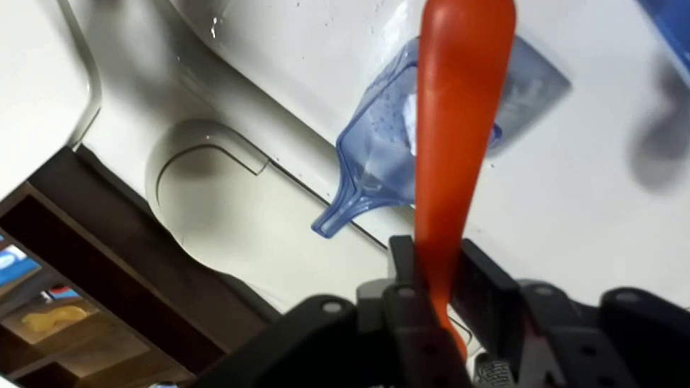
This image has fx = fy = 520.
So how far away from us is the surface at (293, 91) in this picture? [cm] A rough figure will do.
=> That's 36 centimetres.
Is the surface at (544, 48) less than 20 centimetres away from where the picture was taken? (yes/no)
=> No.
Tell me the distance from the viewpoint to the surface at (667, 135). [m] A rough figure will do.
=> It's roughly 0.33 metres from the lens.
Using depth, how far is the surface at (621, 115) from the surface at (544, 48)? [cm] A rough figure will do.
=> Looks like 7 centimetres.
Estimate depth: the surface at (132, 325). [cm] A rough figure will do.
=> Roughly 47 centimetres from the viewpoint.
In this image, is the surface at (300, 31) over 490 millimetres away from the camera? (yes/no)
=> No.
